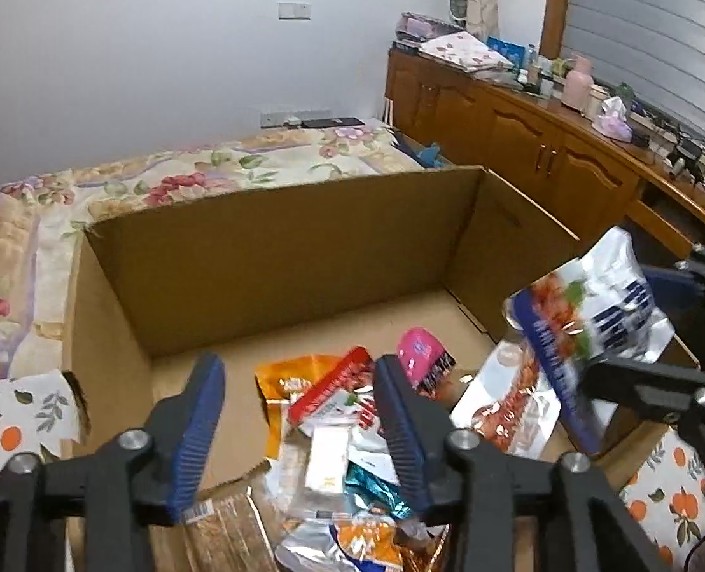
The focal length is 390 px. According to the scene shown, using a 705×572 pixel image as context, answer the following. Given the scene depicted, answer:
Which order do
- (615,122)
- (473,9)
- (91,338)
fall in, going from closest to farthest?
(91,338) → (615,122) → (473,9)

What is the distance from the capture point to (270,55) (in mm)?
1694

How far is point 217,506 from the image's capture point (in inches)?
6.88

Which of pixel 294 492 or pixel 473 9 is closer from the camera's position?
pixel 294 492

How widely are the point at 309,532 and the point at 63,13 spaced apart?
1.965 metres

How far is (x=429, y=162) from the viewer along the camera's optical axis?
6.023 ft

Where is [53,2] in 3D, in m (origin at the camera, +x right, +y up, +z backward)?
(-1.238, 1.221, -0.962)

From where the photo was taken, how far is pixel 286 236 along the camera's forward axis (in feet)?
0.850

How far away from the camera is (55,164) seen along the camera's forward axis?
145.7 centimetres

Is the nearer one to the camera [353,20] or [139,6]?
[139,6]

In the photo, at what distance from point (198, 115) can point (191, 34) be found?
43.3 centimetres

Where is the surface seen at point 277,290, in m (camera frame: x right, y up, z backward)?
(-0.055, -0.004, -0.285)

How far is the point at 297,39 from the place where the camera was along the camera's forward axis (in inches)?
66.74

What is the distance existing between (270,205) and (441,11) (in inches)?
94.33

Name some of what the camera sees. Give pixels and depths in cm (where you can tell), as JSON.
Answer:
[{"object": "cardboard box", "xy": [279, 249], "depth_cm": 26.3}, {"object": "orange packet", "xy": [298, 382]}, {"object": "pink pack", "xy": [422, 351], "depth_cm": 27.8}]

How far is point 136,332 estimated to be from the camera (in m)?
0.245

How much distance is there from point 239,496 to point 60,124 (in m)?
1.965

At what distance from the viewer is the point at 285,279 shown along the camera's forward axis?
11.09 inches
